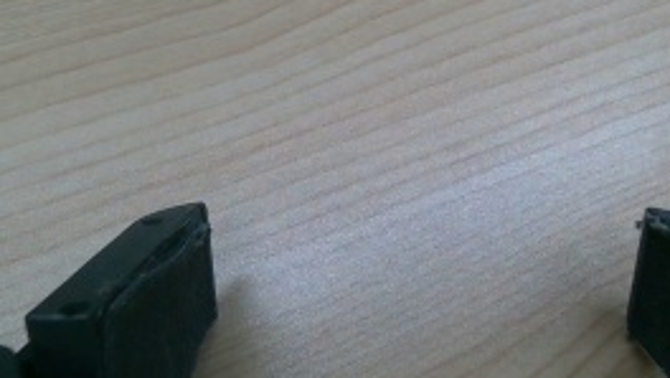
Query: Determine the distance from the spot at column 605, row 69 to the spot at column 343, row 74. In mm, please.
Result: About 66mm
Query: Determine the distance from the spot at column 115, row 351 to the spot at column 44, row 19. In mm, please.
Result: About 117mm
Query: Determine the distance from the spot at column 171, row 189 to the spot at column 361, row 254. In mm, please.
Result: About 44mm
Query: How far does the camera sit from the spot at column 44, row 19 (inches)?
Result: About 5.9in
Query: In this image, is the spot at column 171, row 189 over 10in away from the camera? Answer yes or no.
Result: No
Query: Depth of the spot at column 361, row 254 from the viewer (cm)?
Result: About 11.4cm
